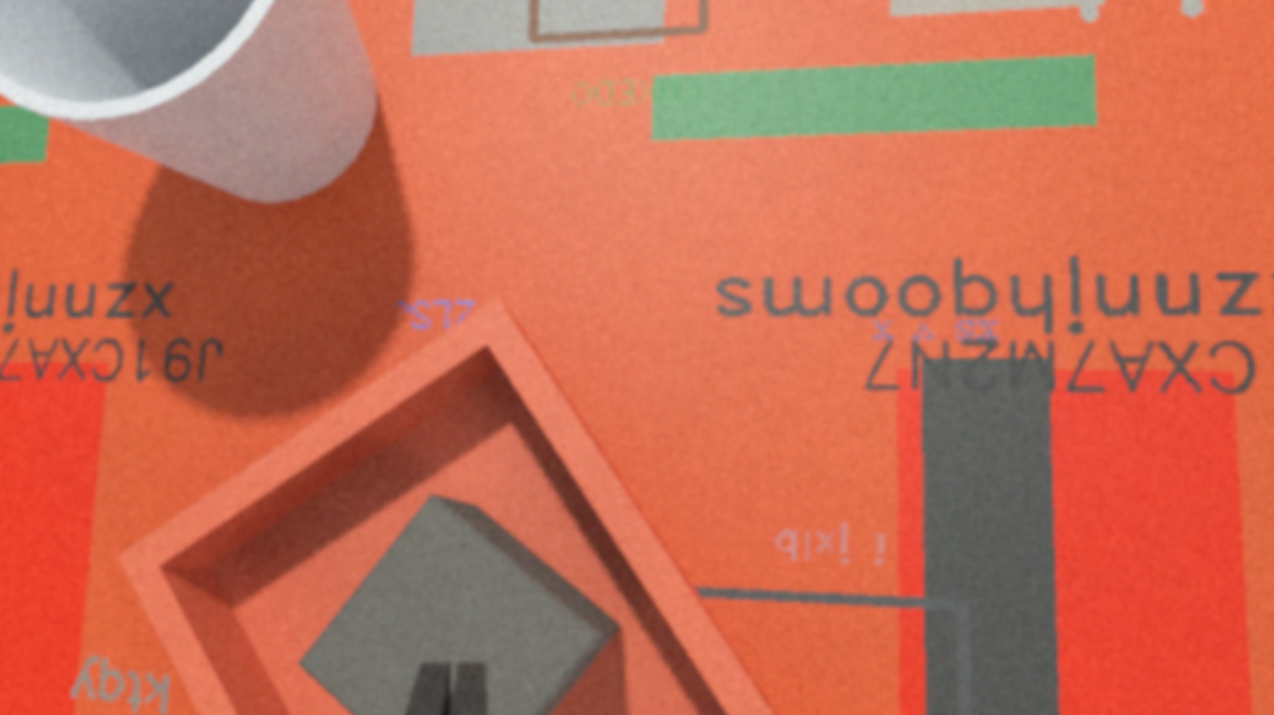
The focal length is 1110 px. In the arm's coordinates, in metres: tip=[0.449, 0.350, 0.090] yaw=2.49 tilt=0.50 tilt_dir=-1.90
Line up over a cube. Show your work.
Cube: at (459, 618)
Where the gripper would land: (543, 646)
Error right in the picture ≈ -0.016 m
Error up in the picture ≈ 0.004 m
Picture right, in the arm's axes = (cos(yaw), sin(yaw)) = (cos(2.49), sin(2.49)) = (-0.795, 0.606)
Picture up, in the arm's axes = (-sin(yaw), cos(yaw)) = (-0.606, -0.795)
Move = error right × picture right + error up × picture up = -0.016 × (-0.795, 0.606) + 0.004 × (-0.606, -0.795) = (0.010, -0.013) m
New position = tip + move = (0.449, 0.350) + (0.010, -0.013) = (0.459, 0.337) m
Length of the move = √(0.010² + (-0.013)²) = 0.016 m
Lined up before moving (within 0.02 m)? 0.016 < 0.02, so yes
